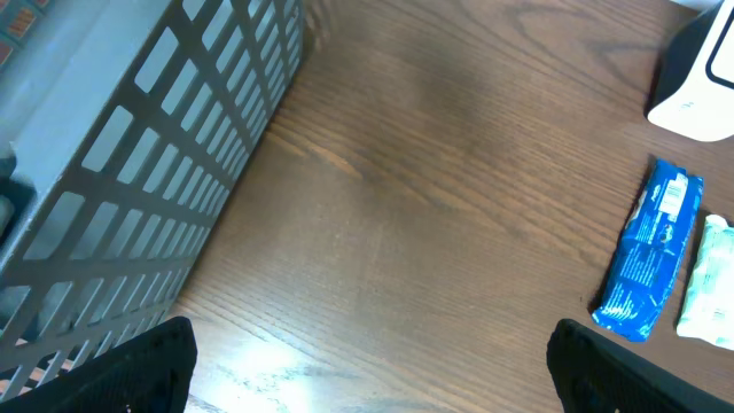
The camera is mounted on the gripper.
Can you estimate how long the blue packet is? -> 191 millimeters
